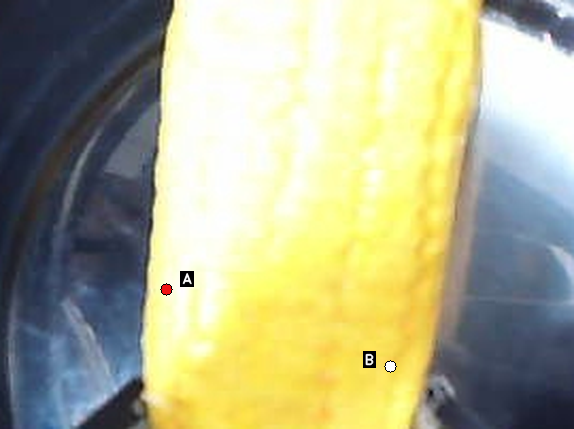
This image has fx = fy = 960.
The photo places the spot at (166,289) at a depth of 11.6 cm.
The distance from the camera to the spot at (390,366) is 11.4 cm.
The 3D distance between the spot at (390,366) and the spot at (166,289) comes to 2.8 cm.
